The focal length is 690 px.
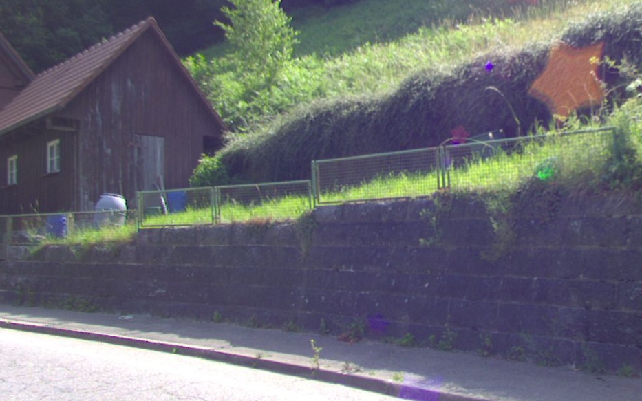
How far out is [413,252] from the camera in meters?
8.30

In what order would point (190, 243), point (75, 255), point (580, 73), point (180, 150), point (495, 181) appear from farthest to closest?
point (180, 150)
point (75, 255)
point (190, 243)
point (580, 73)
point (495, 181)

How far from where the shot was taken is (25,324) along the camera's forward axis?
11585 millimetres

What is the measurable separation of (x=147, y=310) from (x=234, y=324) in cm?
220

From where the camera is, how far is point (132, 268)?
12.3 m

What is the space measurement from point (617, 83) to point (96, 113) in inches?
461

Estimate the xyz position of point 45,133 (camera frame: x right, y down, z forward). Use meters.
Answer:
(-6.62, -1.57, 17.84)

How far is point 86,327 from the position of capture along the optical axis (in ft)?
35.9

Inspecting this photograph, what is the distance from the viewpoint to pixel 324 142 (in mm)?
14375

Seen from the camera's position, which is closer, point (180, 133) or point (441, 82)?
point (441, 82)

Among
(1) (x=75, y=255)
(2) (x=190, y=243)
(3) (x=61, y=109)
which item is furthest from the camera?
(3) (x=61, y=109)

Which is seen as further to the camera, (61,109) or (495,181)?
(61,109)

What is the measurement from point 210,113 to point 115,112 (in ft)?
8.08

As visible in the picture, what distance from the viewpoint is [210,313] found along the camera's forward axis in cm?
1064

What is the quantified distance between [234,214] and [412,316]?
4833mm

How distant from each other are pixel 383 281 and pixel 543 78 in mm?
4559

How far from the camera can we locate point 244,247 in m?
10.6

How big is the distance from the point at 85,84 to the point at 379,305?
10.6 m

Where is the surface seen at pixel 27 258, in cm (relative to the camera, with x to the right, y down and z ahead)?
(-567, 111, 1432)

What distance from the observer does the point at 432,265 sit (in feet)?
26.3

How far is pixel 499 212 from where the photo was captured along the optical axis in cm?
735

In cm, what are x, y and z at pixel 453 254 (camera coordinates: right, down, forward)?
(153, 61, 780)

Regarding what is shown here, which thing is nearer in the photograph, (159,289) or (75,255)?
(159,289)
